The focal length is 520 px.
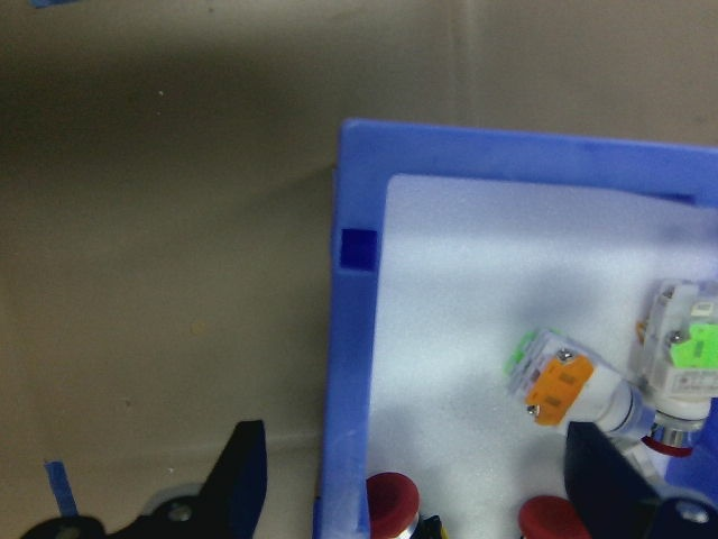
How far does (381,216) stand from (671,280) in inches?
7.27

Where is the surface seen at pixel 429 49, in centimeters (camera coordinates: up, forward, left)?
(10.3, 24.3, -3.1)

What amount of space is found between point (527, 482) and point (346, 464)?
0.174m

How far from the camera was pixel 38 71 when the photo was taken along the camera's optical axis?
23.7cm

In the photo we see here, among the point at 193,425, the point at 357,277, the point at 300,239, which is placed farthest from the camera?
the point at 193,425

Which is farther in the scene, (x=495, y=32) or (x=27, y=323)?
(x=27, y=323)

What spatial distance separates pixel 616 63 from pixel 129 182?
9.48 inches

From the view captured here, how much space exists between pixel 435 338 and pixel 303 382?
7.9 centimetres

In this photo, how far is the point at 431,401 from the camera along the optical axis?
26.0 centimetres

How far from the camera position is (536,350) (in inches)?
9.27

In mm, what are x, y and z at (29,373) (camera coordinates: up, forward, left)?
(-55, 273, 176)

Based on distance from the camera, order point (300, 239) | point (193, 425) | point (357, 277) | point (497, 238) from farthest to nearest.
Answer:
point (193, 425) → point (300, 239) → point (497, 238) → point (357, 277)

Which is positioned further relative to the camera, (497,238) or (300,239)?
(300,239)

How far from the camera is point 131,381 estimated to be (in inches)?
10.90

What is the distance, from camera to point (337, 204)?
12.0 centimetres

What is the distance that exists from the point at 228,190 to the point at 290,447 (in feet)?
0.478

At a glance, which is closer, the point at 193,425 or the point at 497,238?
the point at 497,238

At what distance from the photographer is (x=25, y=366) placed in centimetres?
27.2

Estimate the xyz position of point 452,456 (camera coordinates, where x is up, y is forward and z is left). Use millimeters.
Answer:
(-97, 269, -46)

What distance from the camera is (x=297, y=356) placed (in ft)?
0.911

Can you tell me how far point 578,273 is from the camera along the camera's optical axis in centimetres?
24.7

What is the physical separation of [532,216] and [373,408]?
4.75 inches

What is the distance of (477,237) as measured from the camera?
0.789 ft
